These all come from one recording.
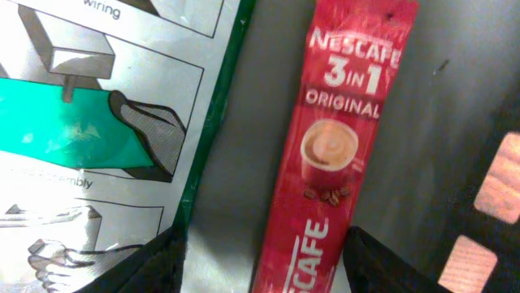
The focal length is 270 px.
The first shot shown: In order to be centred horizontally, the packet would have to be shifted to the left.
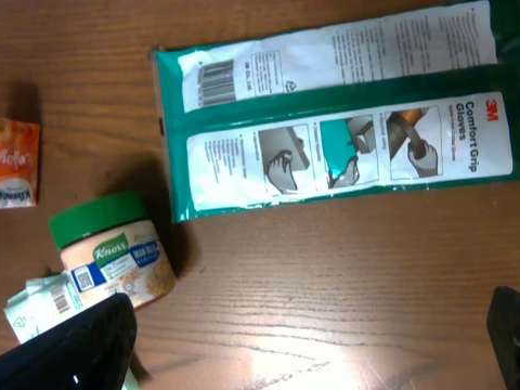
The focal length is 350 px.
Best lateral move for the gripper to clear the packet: left.
